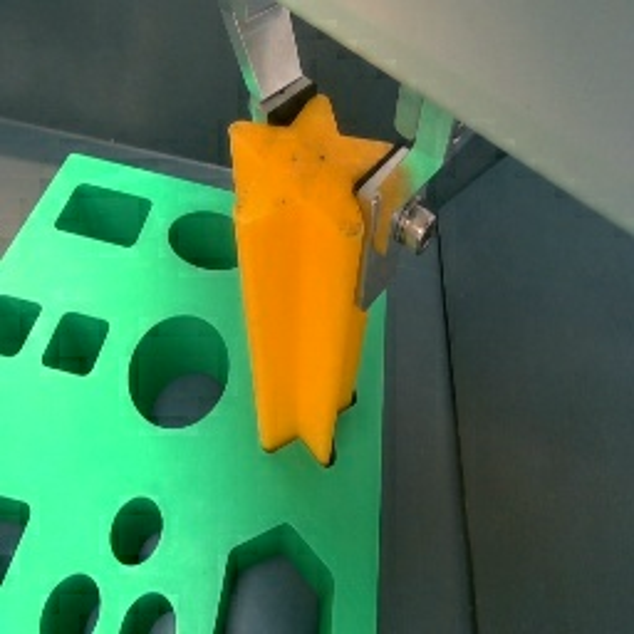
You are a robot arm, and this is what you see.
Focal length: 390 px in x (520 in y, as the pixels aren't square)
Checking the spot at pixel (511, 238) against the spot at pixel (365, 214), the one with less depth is the spot at pixel (365, 214).
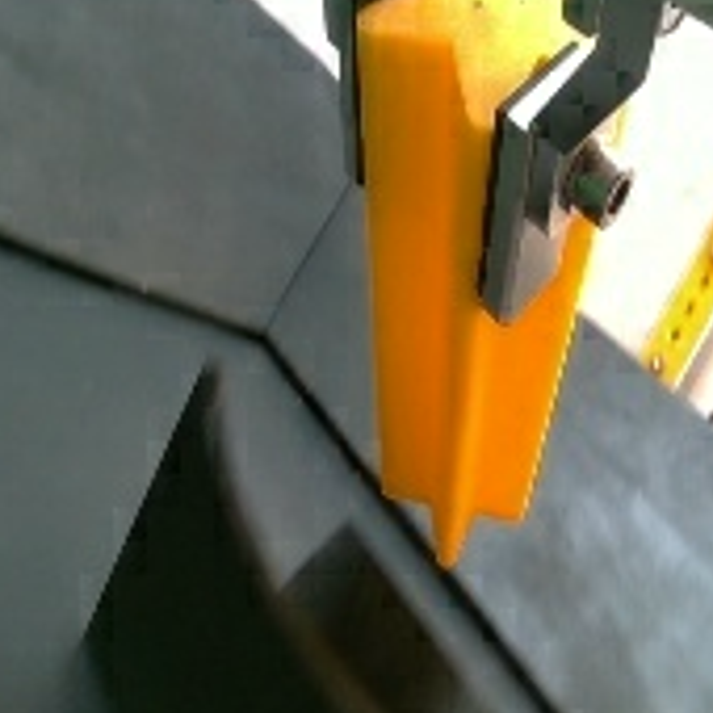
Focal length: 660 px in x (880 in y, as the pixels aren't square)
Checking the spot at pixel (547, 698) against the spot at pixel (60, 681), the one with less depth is the spot at pixel (60, 681).
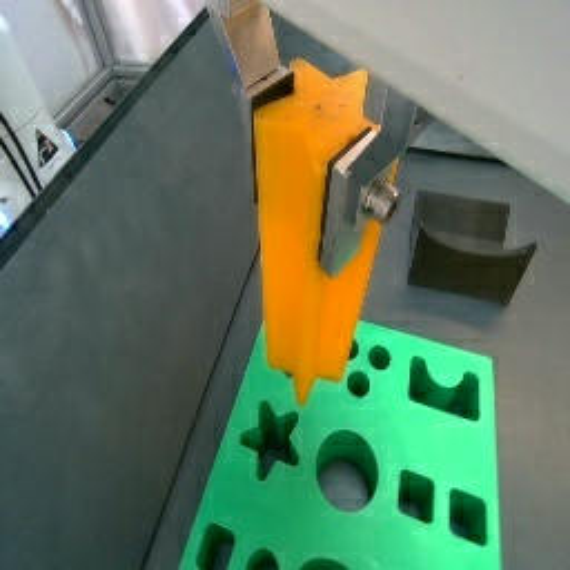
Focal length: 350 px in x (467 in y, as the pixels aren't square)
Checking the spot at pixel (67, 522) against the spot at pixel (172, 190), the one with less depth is the spot at pixel (67, 522).
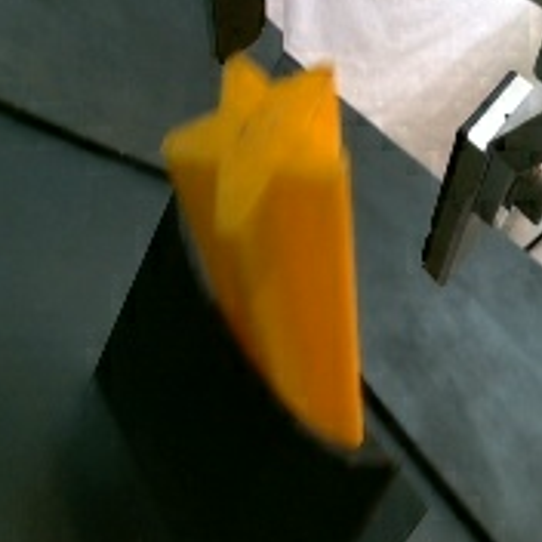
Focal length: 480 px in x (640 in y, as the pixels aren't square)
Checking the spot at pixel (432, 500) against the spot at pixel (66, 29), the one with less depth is the spot at pixel (432, 500).
